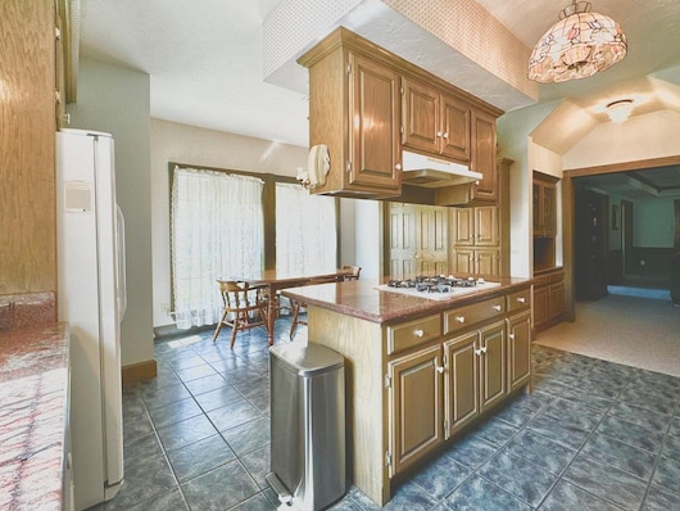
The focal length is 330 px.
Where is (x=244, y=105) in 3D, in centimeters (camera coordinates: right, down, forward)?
(-112, -176, 376)

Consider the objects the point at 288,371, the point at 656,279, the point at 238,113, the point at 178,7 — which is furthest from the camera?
the point at 656,279

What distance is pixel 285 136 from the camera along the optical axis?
16.3 feet

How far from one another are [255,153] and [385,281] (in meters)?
3.43

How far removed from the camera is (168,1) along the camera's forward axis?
2.04 m

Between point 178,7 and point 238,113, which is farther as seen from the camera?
point 238,113

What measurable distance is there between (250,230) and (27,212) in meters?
3.39

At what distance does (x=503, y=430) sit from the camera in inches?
88.3

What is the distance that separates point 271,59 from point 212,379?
271 centimetres

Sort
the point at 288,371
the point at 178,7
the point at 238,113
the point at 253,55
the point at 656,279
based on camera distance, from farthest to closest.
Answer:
the point at 656,279, the point at 238,113, the point at 253,55, the point at 178,7, the point at 288,371

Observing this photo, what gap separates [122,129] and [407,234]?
385 cm

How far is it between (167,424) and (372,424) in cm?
158

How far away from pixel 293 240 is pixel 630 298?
23.4 feet

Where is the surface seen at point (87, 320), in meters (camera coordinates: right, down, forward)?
(-1.21, 0.30, 1.62)

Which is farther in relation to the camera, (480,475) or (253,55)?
(253,55)

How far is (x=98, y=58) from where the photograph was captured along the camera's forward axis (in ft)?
8.80

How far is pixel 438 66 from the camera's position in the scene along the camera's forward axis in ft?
7.13

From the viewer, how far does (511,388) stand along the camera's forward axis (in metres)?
2.44

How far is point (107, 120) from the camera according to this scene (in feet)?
9.22

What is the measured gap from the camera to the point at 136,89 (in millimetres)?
2928

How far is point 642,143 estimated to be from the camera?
3969mm

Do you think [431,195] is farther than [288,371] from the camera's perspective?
Yes

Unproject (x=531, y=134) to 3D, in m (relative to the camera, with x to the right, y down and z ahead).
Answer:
(2.28, -1.45, 3.79)
